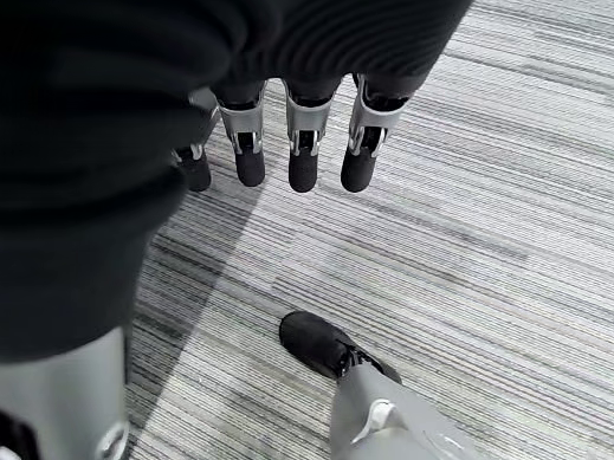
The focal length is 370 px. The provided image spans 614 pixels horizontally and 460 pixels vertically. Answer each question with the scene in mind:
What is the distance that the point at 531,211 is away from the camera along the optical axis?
0.582 m

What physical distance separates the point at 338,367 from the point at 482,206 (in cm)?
32.5

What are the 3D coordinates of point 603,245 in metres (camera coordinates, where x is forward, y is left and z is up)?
(0.558, -0.412, -0.022)

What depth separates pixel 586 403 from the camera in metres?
0.490

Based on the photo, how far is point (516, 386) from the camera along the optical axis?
0.501 m

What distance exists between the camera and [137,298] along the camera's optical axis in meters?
0.568

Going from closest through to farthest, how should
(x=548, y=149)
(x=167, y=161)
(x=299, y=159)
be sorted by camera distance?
(x=167, y=161)
(x=299, y=159)
(x=548, y=149)

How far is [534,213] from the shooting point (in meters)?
0.580

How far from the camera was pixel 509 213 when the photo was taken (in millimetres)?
583

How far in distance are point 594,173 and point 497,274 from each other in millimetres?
221

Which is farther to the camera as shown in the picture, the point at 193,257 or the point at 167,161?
the point at 193,257

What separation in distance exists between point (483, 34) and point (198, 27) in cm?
78.9

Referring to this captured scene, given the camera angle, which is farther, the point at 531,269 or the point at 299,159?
the point at 531,269

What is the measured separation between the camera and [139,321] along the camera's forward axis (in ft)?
1.825

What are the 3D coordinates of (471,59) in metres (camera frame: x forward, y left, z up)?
(0.686, -0.283, 0.295)

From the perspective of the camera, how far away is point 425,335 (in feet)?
1.733

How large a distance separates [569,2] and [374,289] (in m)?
0.633

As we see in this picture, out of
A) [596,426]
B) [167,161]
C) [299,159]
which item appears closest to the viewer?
[167,161]

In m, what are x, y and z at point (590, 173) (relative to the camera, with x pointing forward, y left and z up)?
(0.596, -0.420, 0.084)

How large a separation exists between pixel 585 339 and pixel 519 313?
8.1cm

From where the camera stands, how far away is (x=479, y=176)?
607 mm

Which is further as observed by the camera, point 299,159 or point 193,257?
point 193,257

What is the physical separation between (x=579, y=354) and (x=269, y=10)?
1.987 ft
